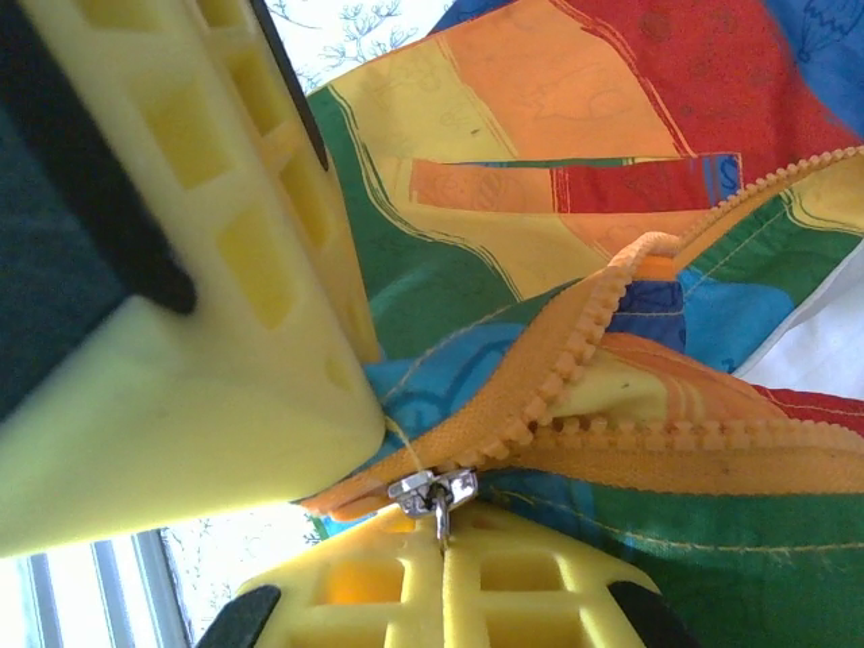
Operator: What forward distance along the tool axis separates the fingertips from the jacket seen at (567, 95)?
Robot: ~6.8 in
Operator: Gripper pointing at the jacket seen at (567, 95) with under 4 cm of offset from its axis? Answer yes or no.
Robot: no
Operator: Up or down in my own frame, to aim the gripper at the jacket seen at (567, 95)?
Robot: up
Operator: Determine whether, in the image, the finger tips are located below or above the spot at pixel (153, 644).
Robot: above
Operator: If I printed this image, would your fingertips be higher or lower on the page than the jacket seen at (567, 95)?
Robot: lower
